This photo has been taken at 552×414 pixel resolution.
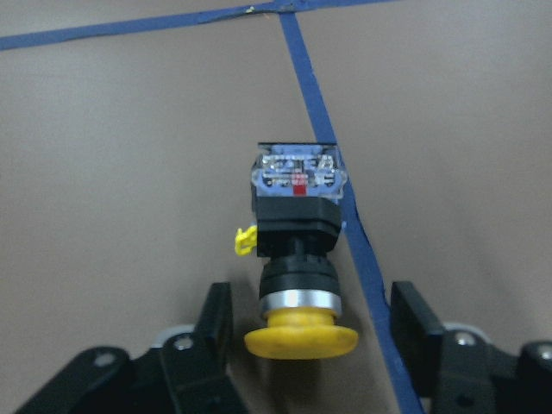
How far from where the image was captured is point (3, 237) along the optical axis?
0.546 ft

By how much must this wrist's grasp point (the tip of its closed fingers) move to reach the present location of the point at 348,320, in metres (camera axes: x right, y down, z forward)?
(0.015, 0.007, 0.002)

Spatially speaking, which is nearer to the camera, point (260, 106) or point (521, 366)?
point (521, 366)

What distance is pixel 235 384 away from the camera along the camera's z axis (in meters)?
0.149

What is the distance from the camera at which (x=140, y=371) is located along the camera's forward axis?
0.106 meters

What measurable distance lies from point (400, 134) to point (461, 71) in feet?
0.192

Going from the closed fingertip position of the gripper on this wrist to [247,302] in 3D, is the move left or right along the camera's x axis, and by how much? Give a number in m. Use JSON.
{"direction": "left", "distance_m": 0.025}

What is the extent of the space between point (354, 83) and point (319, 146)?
0.071 metres

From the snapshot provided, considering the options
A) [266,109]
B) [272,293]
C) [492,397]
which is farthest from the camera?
[266,109]

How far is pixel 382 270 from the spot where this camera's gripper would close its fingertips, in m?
0.034

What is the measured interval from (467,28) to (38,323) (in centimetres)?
26.4

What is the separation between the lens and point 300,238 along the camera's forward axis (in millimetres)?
145

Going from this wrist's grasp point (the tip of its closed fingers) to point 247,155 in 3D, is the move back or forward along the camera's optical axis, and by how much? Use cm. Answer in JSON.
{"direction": "forward", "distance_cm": 3.1}

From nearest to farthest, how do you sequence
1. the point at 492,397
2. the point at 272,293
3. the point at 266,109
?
the point at 492,397, the point at 272,293, the point at 266,109

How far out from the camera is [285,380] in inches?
5.92

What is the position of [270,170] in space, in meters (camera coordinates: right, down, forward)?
(-0.005, -0.013, 0.155)

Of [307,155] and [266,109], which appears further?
[266,109]

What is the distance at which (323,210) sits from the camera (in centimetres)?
14.7

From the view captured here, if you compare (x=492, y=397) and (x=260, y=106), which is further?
(x=260, y=106)

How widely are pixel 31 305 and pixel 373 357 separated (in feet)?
0.438

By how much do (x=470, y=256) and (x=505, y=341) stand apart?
0.119ft

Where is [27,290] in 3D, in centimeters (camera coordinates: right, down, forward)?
(-10.1, 3.3, 15.8)

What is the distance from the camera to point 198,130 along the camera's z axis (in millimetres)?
194

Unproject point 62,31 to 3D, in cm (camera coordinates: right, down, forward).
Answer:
(-11.9, -9.4, 21.6)

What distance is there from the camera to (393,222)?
0.180 meters

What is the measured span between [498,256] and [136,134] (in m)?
0.174

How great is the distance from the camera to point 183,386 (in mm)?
84
